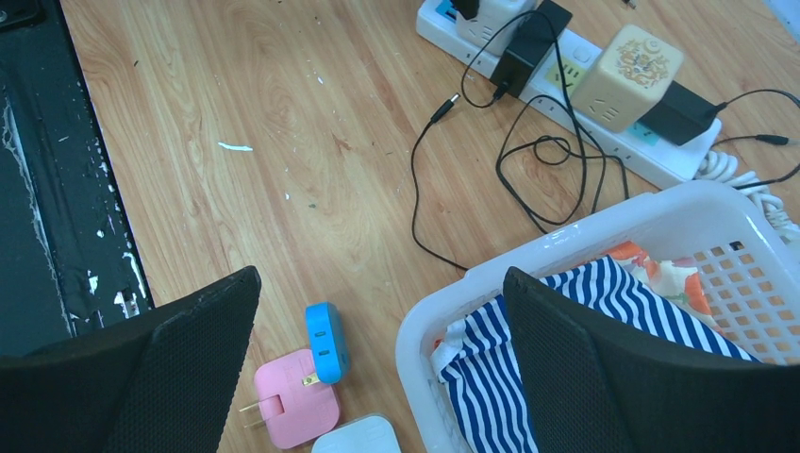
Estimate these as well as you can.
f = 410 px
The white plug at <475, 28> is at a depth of 36.7 cm.
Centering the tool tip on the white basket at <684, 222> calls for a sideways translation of 21.3 cm to the right.
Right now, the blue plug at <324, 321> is 14.7 cm from the gripper tips.
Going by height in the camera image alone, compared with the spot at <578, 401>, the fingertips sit higher.
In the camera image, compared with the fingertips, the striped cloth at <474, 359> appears lower.
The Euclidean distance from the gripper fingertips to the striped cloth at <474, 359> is 15.3 cm.
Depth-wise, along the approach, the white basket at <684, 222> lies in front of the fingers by 10.8 cm.
